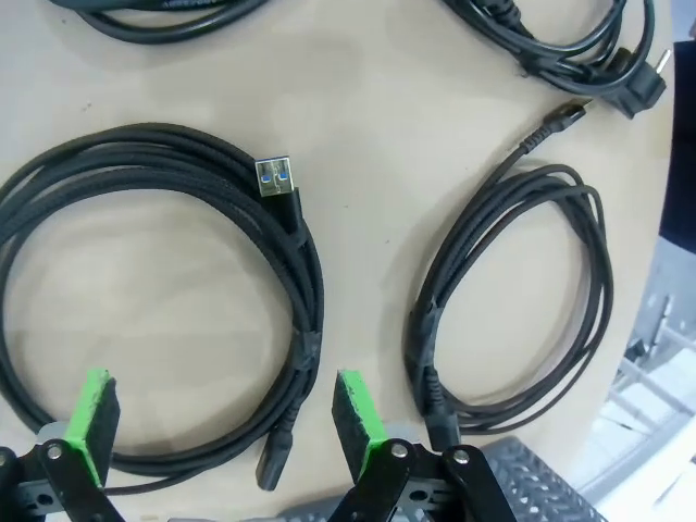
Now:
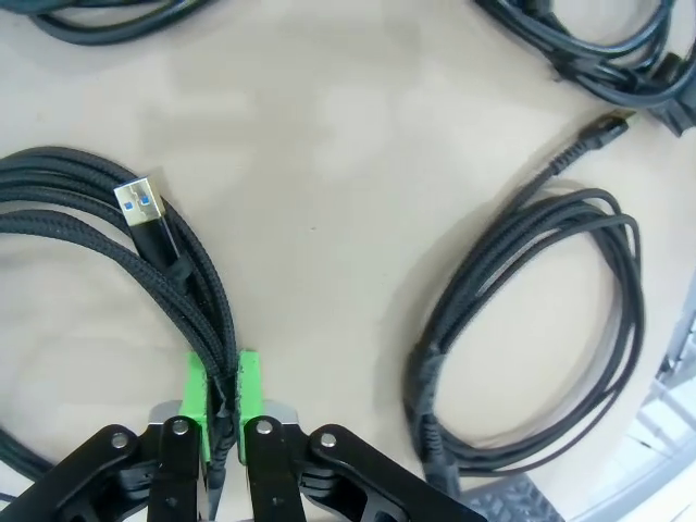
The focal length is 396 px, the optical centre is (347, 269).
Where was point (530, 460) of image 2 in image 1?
[520, 417]
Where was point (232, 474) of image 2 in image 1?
hidden
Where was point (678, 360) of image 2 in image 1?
[652, 345]
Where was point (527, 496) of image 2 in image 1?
[520, 455]
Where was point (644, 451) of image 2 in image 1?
[625, 431]
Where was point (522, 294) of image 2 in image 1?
[502, 258]
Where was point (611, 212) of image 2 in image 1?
[574, 183]
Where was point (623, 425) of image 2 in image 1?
[603, 389]
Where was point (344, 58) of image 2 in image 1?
[353, 60]
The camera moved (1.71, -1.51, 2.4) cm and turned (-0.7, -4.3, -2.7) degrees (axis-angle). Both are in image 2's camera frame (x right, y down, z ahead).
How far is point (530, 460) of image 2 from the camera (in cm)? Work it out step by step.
Same point in image 1: (520, 417)
Lens distortion: too large to triangulate
Depth ≈ 23.6 cm
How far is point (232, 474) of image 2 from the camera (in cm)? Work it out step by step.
Same point in image 1: hidden, so can't triangulate
Depth ≈ 17.3 cm
